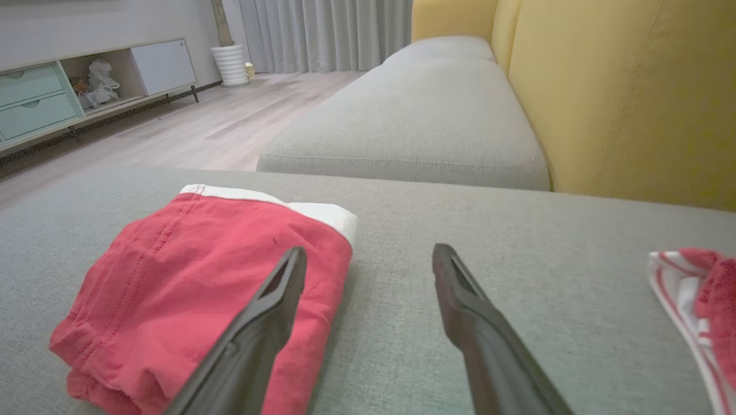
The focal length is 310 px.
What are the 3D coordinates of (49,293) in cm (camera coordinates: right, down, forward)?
(-26.3, 7.0, 24.1)

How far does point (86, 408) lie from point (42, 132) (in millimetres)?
2222

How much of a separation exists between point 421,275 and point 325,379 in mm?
99

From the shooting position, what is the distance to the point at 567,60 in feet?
1.85

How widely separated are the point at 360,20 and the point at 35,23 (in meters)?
2.63

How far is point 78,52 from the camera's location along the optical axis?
6.749ft

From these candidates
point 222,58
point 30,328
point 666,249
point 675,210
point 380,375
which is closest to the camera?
point 380,375

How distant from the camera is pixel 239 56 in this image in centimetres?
318.7

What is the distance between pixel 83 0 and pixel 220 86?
1.33m

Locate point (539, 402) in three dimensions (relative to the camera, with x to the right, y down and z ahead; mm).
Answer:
(32, 36, 54)

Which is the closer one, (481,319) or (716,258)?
(481,319)

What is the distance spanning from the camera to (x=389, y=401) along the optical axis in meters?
0.15

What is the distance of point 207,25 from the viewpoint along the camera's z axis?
122.02 inches

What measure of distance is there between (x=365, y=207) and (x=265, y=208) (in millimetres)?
129

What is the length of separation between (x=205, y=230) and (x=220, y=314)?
0.06m

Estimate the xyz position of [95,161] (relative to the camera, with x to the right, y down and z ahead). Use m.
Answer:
(-1.448, -0.243, 1.626)

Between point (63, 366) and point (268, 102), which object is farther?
point (268, 102)

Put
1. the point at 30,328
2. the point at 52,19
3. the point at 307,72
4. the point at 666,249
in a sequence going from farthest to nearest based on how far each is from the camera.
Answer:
1. the point at 307,72
2. the point at 52,19
3. the point at 666,249
4. the point at 30,328

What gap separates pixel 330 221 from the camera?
213mm

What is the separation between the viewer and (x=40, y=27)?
1.85 meters

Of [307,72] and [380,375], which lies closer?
[380,375]

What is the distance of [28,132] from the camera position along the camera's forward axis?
157.7cm

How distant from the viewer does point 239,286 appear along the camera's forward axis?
0.583 feet
